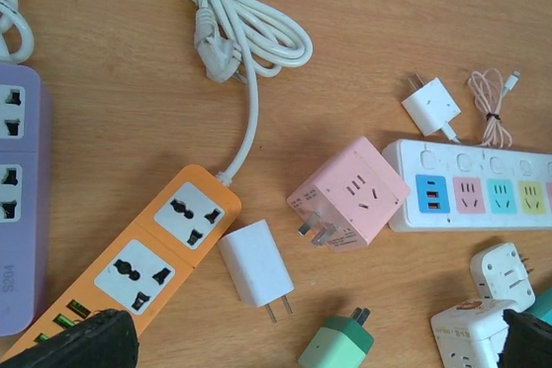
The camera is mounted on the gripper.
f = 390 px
Which way does the orange plastic power strip travel if it's shoved outward, away from the photo's middle, left or right?
left
Looking at the front of a transparency of this image, is the white charger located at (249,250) on the left or right of the orange plastic power strip?
right
Would the white charger survive a crop that discards everything to the right of the gripper?
yes
